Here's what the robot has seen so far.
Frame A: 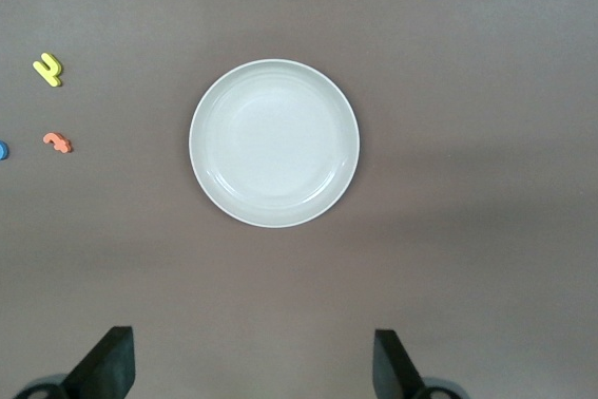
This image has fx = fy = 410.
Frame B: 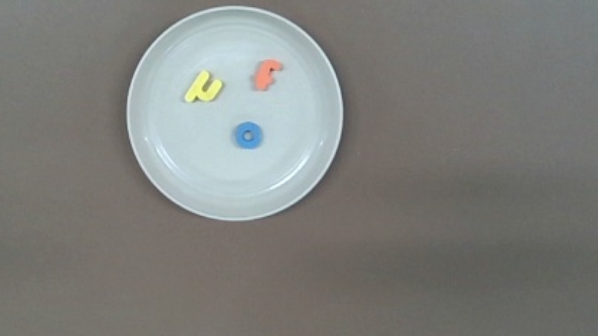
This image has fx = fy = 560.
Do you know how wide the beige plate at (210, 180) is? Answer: About 0.200 meters
